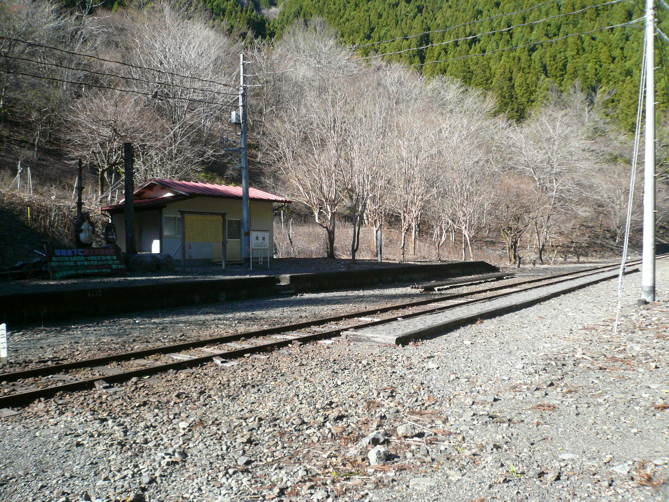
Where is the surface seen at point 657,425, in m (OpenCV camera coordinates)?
(3.01, 1.63, 4.76)

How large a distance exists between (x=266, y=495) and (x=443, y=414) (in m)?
2.21

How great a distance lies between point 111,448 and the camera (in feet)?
14.0

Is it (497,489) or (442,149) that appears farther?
(442,149)

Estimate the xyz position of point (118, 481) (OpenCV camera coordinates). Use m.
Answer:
(-1.57, 1.67, 3.70)

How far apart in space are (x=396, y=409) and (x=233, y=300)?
395 inches

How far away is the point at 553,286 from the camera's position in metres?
18.4

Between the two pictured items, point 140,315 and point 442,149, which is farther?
point 442,149

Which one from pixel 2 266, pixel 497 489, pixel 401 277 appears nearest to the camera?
pixel 497 489

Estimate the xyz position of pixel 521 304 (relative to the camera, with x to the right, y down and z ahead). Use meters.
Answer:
(4.87, 1.40, 13.28)

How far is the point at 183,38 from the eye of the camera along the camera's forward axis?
4000cm

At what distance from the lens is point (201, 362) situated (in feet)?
23.5

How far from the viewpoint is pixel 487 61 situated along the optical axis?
66875 millimetres

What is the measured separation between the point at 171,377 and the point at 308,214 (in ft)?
117

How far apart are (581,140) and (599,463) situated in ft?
147

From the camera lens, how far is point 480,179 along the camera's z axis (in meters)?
33.9

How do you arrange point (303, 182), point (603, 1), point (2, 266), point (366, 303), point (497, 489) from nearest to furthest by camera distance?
point (497, 489), point (366, 303), point (2, 266), point (303, 182), point (603, 1)

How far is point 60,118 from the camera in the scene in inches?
1336

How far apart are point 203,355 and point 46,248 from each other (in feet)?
38.8

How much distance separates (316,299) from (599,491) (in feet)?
38.2

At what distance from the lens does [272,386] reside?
19.8ft

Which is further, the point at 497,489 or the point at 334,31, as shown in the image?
the point at 334,31

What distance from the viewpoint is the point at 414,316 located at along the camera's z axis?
1147 centimetres
